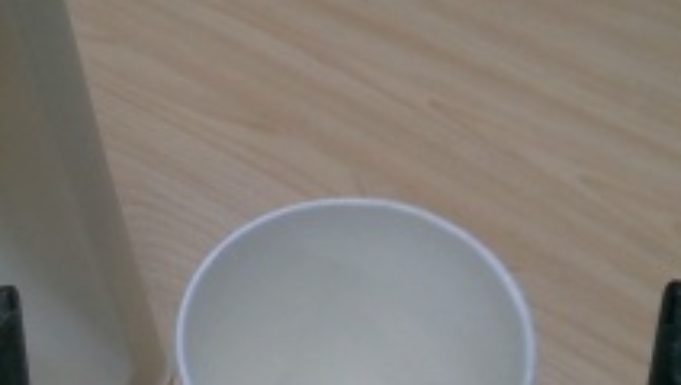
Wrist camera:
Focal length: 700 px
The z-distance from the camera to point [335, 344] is 19.4 centimeters.
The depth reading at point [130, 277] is 18.0 centimeters.
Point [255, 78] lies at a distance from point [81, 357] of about 17.5 centimeters.
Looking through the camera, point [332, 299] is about 18.0 centimeters away.
